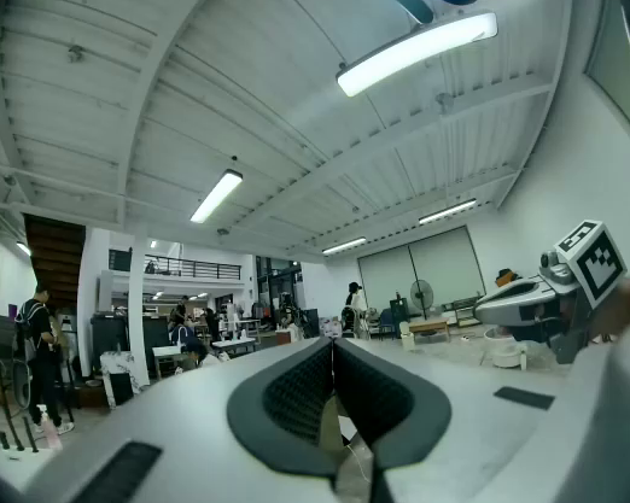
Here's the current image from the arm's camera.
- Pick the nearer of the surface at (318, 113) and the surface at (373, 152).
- the surface at (318, 113)
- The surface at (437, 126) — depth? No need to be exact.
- around 4 feet
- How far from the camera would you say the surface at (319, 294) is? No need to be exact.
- around 18 feet
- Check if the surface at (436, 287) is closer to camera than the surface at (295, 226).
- no
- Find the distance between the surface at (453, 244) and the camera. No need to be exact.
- around 14 feet
